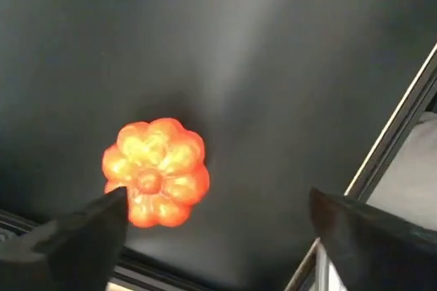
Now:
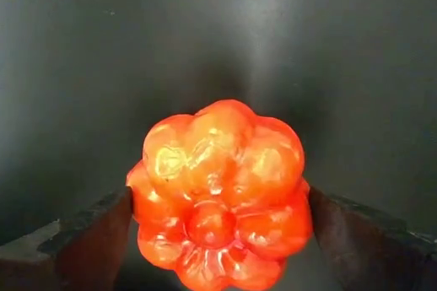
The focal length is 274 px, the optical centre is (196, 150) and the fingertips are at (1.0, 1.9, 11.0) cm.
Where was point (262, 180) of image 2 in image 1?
[180, 160]
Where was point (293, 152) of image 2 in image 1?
[197, 149]
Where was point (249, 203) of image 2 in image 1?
[171, 171]
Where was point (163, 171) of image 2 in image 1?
[127, 150]
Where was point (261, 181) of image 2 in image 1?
[179, 161]
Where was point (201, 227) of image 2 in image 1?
[143, 182]
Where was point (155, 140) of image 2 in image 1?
[125, 133]
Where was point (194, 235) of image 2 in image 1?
[139, 186]
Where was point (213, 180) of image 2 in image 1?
[154, 157]
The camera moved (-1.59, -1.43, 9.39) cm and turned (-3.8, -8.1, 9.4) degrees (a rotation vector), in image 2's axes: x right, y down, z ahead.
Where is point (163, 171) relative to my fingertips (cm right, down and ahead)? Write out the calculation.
Match in image 1: (127, 150)
Lens distortion: small
Without the rotation = (127, 150) rotated by (3.8, 8.1, -9.4) degrees = (166, 140)
Shift in y = 140 − 171 = -31 px
Pixels from centre = 140 − 150 = -10 px
Depth = (focal length × move down − pixels from centre × move ahead) ÷ shift = (274 × (-1.43) − (-10) × 9.39) ÷ (-31) = (-391.82 − (-93.9)) ÷ (-31) = -297.92 ÷ (-31) = 9.6 cm
Right of the camera = (x − centre x) × depth ÷ focal length = (163 − 196) × 9.6 ÷ 274 = -1.2 cm
Down from the camera = (y − centre y) × depth ÷ focal length = (171 − 150) × 9.6 ÷ 274 = 0.7 cm
Offset = (right, down, depth) − fingertips = (-1.2, 0.7, 9.6) − (1.0, 1.9, 11.0) = (-2.2, -1.2, -1.4) cm
Is that point where the fingertips would close? maybe
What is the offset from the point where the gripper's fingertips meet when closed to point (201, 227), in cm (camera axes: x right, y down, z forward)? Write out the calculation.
Match in image 1: (143, 182)
Lens distortion: small
Without the rotation = (143, 182) rotated by (3.8, 8.1, -9.4) degrees = (187, 168)
Shift in y = 168 − 227 = -59 px
Pixels from centre = 168 − 150 = 18 px
Depth = (focal length × move down − pixels from centre × move ahead) ÷ shift = (274 × (-1.43) − 18 × 9.39) ÷ (-59) = (-391.82 − 169.02) ÷ (-59) = -560.84 ÷ (-59) = 9.5 cm
Right of the camera = (x − centre x) × depth ÷ focal length = (201 − 196) × 9.5 ÷ 274 = 0.2 cm
Down from the camera = (y − centre y) × depth ÷ focal length = (227 − 150) × 9.5 ÷ 274 = 2.7 cm
Offset = (right, down, depth) − fingertips = (0.2, 2.7, 9.5) − (1.0, 1.9, 11.0) = (-0.8, 0.8, -1.5) cm
Is that point where the fingertips would close? yes
